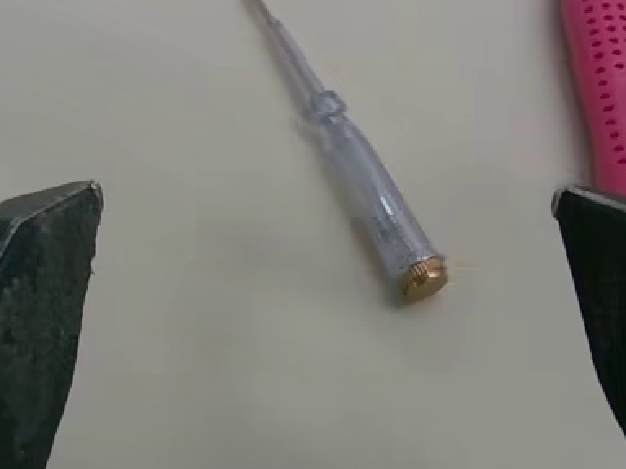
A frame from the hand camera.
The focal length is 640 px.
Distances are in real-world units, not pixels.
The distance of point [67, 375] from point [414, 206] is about 11.5 centimetres.
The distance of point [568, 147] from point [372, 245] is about 6.5 centimetres.
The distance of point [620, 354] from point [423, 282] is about 7.8 centimetres.
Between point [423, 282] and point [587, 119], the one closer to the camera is point [423, 282].
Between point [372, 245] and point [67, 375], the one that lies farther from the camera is point [372, 245].
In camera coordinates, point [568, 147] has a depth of 18.5 centimetres.
